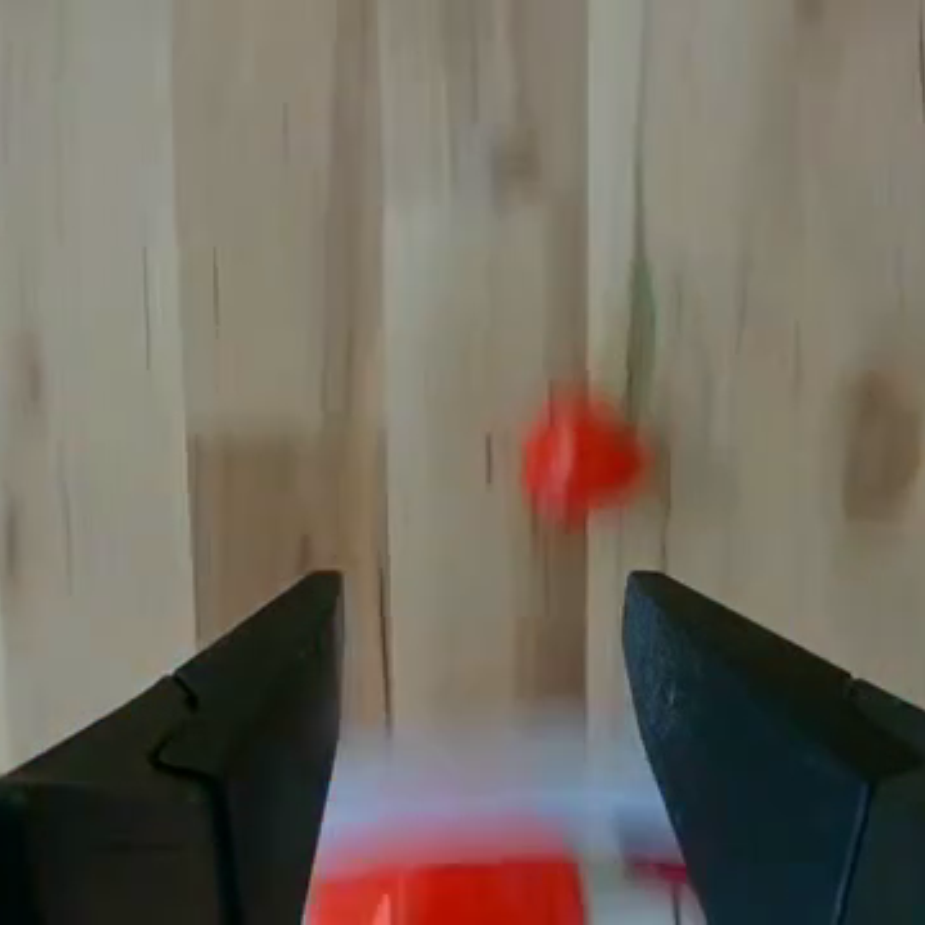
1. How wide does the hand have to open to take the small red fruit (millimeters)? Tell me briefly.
Best guess: 24 mm.
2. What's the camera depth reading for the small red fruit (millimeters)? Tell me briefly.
Somewhere near 176 mm.
